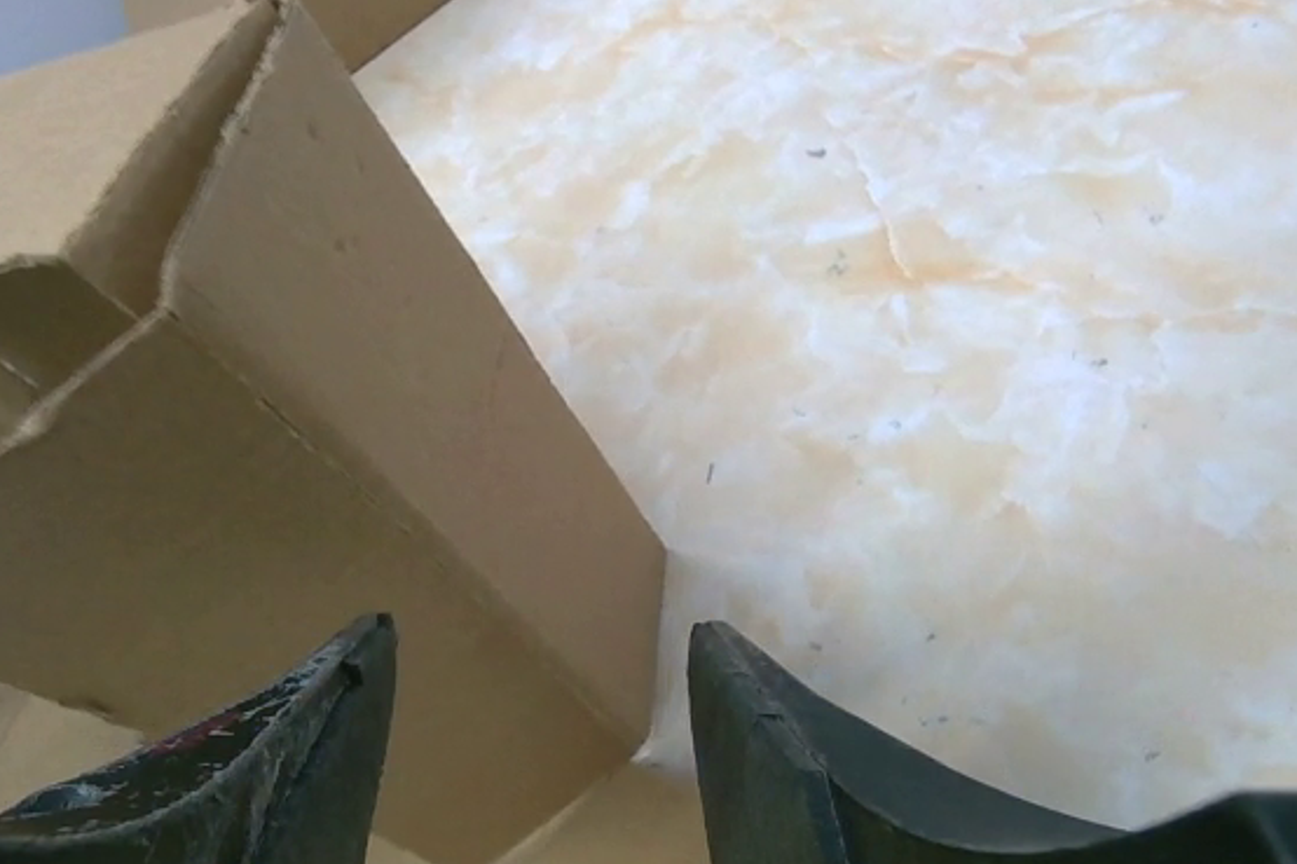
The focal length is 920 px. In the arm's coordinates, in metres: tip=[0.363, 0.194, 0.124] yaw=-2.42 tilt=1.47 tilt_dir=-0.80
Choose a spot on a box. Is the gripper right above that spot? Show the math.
Box: pixel (209, 385)
Spot straight below the gripper: (712, 826)
Offset right in the image ~ -0.023 m
Offset up in the image ~ 0.020 m
Image right, in the arm's axes = (cos(yaw), sin(yaw)) = (cos(-2.42), sin(-2.42)) = (-0.751, -0.661)
Image up, in the arm's axes = (-sin(yaw), cos(yaw)) = (0.661, -0.751)
Move = offset right * image right + offset up * image up = -0.023 * (-0.751, -0.661) + 0.020 * (0.661, -0.751) = (0.030, 0.000) m
Goal = tip + move = (0.363, 0.194) + (0.030, 0.000) = (0.393, 0.194) m
Length of the move = sqrt(0.030**2 + 0.000**2) = 0.030 m
Lined up (within 0.02 m)? 0.030 >= 0.02, so no
